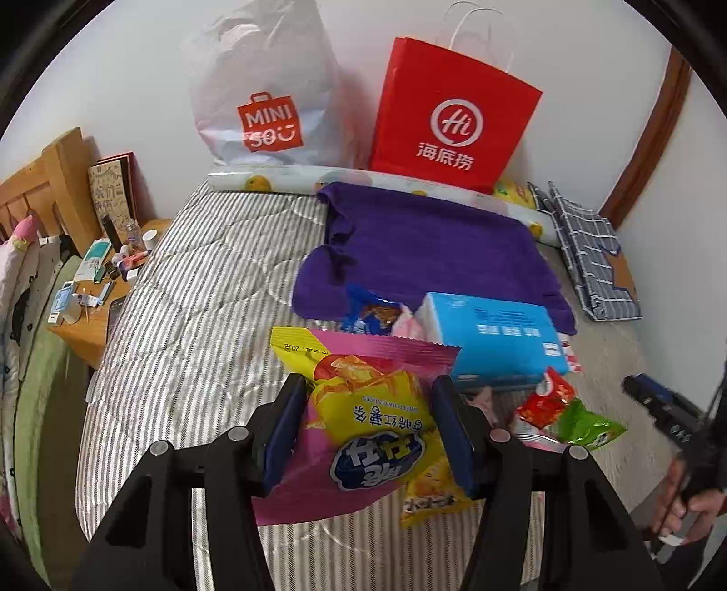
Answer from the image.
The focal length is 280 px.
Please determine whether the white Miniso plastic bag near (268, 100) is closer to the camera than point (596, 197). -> Yes.
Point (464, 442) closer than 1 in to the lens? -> No.
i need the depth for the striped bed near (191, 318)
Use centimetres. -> ~25.0 cm.
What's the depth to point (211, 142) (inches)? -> ~13.1 in.
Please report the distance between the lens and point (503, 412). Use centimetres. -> ~25.4 cm.
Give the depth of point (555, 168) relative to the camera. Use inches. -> ~19.9 in.
